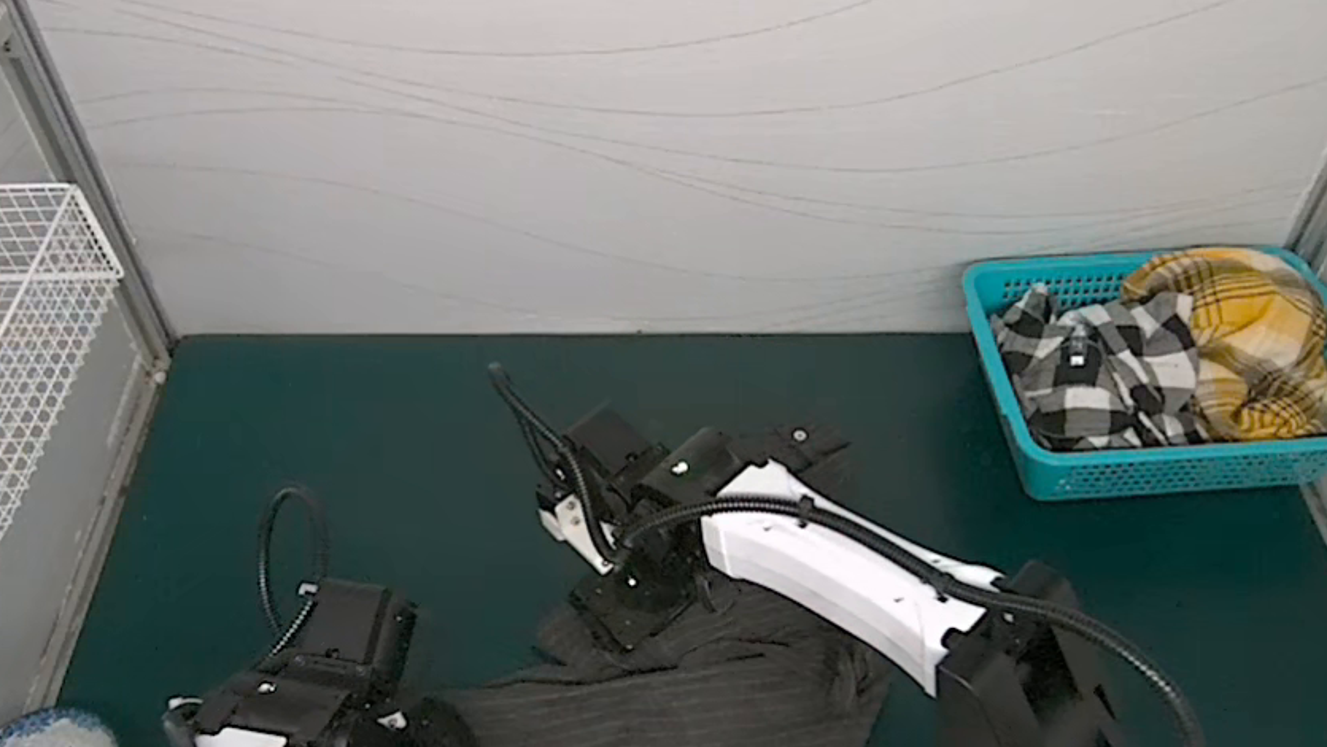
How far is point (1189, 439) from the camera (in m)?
1.089
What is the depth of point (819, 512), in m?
0.680
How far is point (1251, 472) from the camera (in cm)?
107.7
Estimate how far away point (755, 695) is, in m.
0.939
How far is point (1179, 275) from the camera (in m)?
1.144
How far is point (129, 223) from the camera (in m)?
1.162
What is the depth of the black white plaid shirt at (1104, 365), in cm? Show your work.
Edges: (1011, 369), (1197, 361)
Physical span ≈ 17.5 cm
Apparent span = sqrt((1197 - 1011)^2 + (369 - 361)^2) = 186 px
Focal length ≈ 1160 px
Depth = focal length * physical span / apparent span = 1160 * 17.5 / 186 = 109.1 cm
